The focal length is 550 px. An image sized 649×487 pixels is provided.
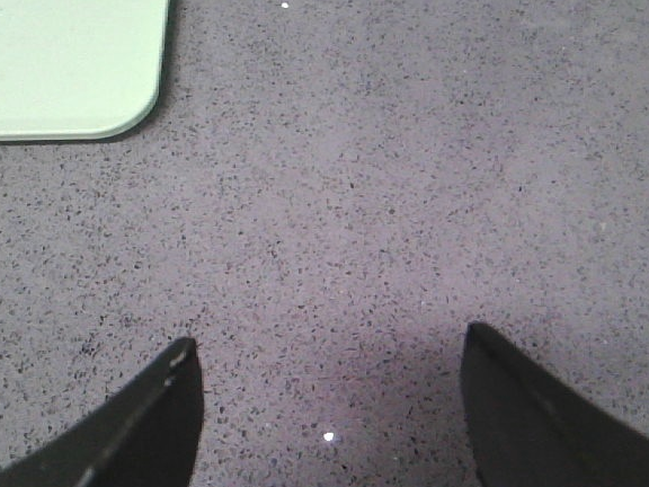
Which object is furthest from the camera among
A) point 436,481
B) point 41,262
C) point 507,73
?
point 507,73

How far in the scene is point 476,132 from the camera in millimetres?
324

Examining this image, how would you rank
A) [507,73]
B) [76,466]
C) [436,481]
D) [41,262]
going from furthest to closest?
[507,73], [41,262], [436,481], [76,466]

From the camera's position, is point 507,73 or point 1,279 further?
point 507,73

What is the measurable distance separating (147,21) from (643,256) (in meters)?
0.324

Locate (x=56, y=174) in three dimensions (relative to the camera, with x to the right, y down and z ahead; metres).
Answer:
(-0.150, -0.039, 0.312)

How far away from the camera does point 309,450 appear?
253mm

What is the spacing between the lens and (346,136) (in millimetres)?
322

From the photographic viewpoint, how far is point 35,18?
0.357 meters

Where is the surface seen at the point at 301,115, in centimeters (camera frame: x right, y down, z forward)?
(-1.4, -7.6, 32.9)

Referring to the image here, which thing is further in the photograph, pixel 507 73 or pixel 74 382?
pixel 507 73

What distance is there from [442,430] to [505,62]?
225 mm

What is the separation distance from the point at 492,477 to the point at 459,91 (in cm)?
27.6

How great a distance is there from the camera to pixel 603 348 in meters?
0.272

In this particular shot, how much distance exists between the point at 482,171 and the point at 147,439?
26.6 centimetres

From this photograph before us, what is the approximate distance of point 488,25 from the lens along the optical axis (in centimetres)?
35.8

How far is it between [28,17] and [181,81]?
0.116m

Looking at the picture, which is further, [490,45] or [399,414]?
[490,45]

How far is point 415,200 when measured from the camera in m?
0.305

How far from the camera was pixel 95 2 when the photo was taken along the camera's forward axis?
363mm

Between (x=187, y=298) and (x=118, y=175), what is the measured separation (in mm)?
85

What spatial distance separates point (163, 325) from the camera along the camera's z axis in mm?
277

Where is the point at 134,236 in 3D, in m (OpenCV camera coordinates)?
(-0.101, -0.004, 0.296)
